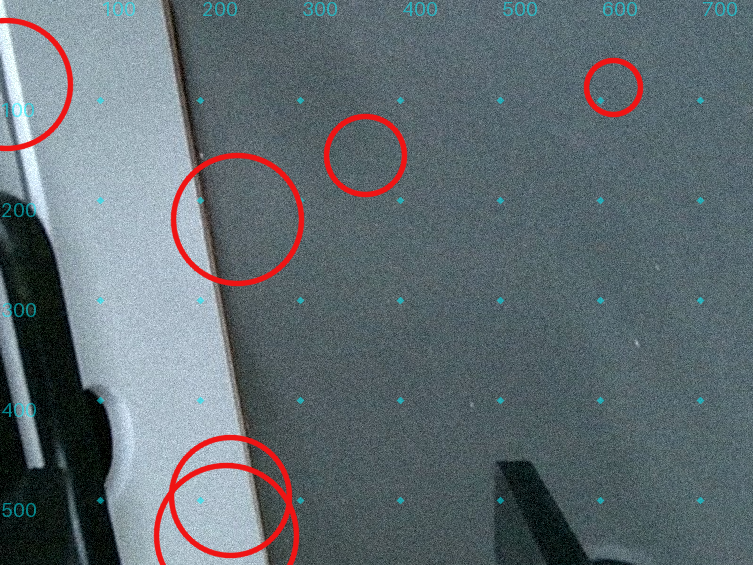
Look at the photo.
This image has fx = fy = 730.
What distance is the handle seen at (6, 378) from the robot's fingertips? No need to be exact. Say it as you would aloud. nine centimetres
